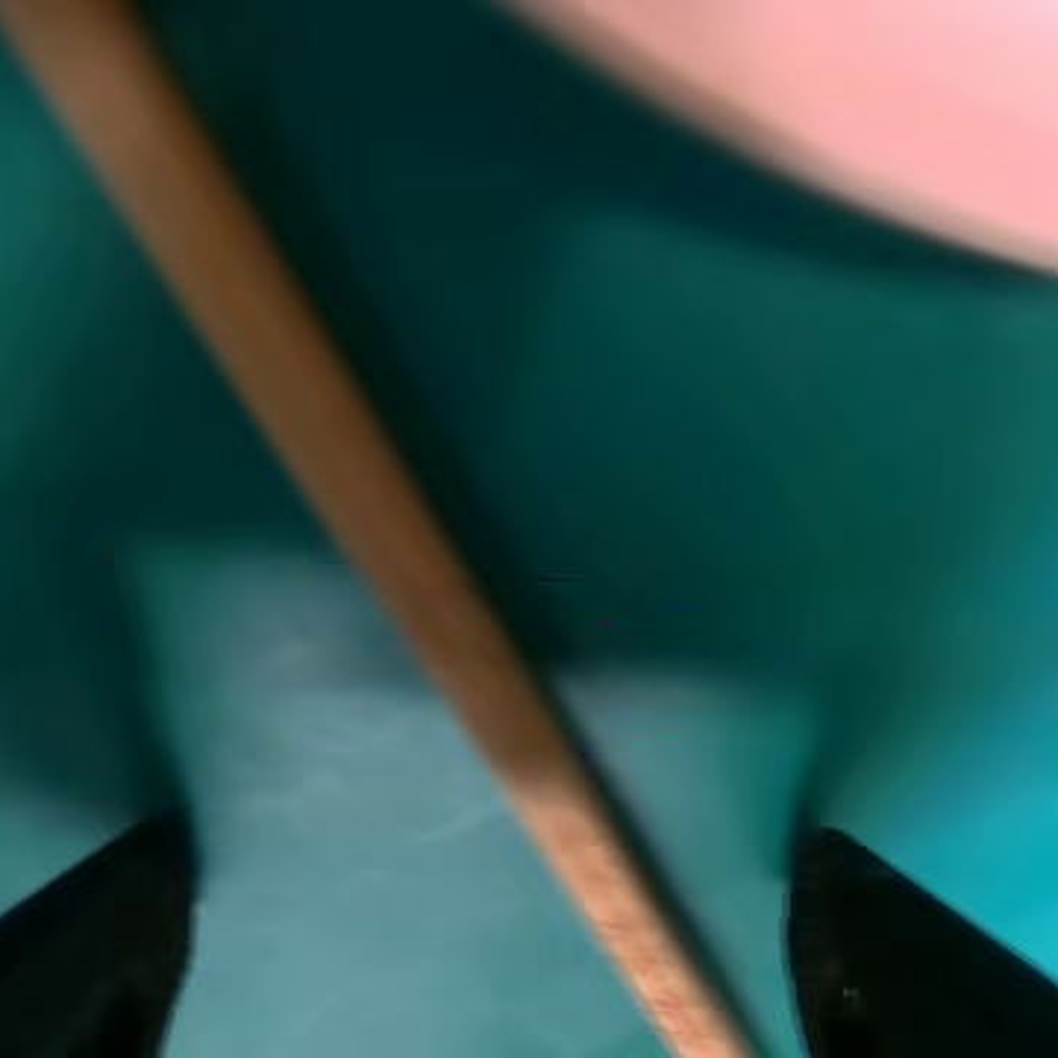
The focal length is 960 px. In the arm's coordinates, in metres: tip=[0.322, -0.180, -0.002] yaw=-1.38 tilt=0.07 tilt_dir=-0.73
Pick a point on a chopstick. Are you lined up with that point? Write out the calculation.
Chopstick: pixel (404, 559)
Going straight down, the gripper lands at: (482, 841)
Offset right in the image ≈ -0.007 m
Offset up in the image ≈ 0.033 m
Image right, in the arm's axes = (cos(yaw), sin(yaw)) = (cos(-1.38), sin(-1.38)) = (0.190, -0.982)
Image up, in the arm's axes = (-sin(yaw), cos(yaw)) = (0.982, 0.190)
Move = offset right * image right + offset up * image up = -0.007 * (0.190, -0.982) + 0.033 * (0.982, 0.190) = (0.031, 0.013) m
Target = tip + move = (0.322, -0.180) + (0.031, 0.013) = (0.353, -0.167) m
Length of the move = sqrt(0.031^2 + 0.013^2) = 0.034 m
Lined up (within 0.02 m)? 0.034 >= 0.02, so no
